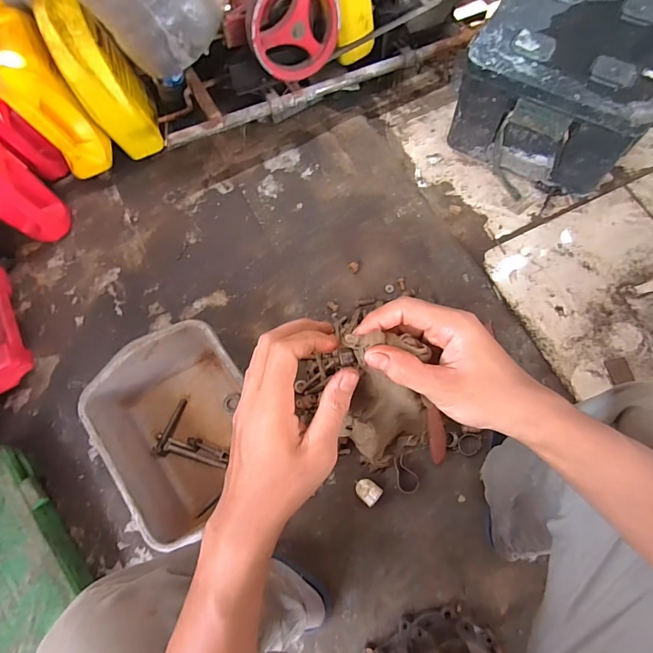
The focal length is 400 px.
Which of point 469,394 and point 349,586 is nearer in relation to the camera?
point 469,394

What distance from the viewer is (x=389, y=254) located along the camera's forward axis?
34.87 inches

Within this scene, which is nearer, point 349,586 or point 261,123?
point 349,586

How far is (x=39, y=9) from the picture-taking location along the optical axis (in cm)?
76.7

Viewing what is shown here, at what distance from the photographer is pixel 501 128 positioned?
863 millimetres

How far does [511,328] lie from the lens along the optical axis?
31.81 inches

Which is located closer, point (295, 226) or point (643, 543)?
point (643, 543)

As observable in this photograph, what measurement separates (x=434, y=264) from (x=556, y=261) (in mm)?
272

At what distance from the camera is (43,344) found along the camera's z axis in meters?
0.909

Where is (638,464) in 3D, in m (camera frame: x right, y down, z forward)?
(0.200, 0.089, 0.246)

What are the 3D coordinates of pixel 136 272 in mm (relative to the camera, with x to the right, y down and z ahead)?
(-423, -119, 933)

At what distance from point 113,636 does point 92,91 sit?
0.936 m

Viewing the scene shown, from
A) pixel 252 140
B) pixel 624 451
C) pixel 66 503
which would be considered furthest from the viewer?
pixel 252 140

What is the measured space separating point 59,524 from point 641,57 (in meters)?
1.378

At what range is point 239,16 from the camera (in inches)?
31.35

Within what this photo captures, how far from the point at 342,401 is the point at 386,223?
70.9 cm

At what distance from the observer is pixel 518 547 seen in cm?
55.2

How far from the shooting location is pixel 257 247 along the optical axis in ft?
3.035

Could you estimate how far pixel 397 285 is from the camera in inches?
33.91

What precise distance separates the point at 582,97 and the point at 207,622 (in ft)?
3.041

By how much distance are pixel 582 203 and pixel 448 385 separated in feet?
2.921

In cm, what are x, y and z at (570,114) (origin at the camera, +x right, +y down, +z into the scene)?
(46.3, -40.1, 74.8)

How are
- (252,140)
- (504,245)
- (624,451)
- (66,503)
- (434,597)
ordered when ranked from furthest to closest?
1. (252,140)
2. (504,245)
3. (66,503)
4. (434,597)
5. (624,451)
